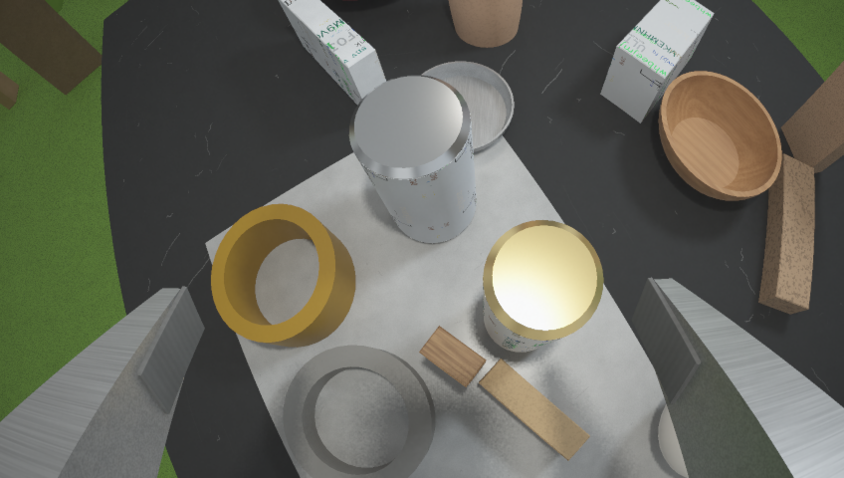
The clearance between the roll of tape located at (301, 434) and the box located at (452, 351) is 16 mm.
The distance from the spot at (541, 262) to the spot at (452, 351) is 81 mm.
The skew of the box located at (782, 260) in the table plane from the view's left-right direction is 69 degrees.
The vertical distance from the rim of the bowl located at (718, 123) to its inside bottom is 39 mm.
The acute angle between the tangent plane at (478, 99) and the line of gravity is 90 degrees.
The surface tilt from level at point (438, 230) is 90 degrees.
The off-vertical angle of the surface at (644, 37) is 90 degrees.
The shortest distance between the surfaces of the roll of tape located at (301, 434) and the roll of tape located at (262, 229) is 13 mm.
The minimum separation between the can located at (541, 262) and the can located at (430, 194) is 48 mm.
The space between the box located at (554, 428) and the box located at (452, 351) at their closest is 4 mm.
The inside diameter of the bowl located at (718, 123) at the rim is 107 mm.
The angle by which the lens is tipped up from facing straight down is 19 degrees.
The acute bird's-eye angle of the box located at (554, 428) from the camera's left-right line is 43 degrees.
